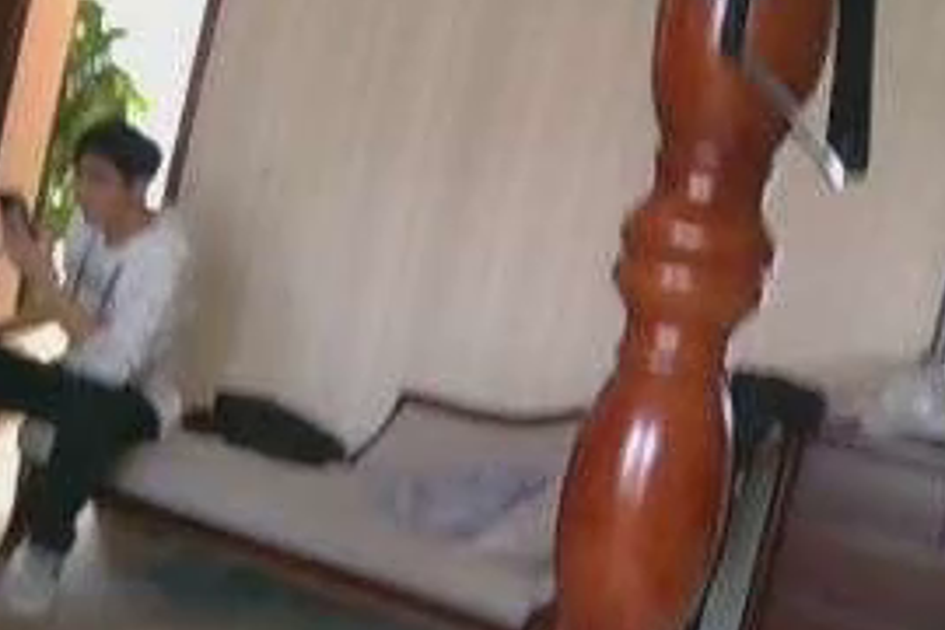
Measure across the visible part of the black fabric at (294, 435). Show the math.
Actual size ≈ 41.5 cm
Endpoints: (208, 407), (344, 452)
Size in pixels = √((344 - 208)² + (452 - 407)²) = 143 px
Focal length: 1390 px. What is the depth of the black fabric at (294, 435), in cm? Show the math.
Depth = focal length × actual size / size in pixels = 1390 × 41.5 / 143 = 403.4 cm
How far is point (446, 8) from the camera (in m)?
4.038
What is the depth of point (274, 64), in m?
4.233
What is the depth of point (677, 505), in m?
0.642
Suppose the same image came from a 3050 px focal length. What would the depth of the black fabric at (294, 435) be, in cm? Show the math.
Depth = focal length × actual size / size in pixels = 3050 × 41.5 / 143 = 885.1 cm
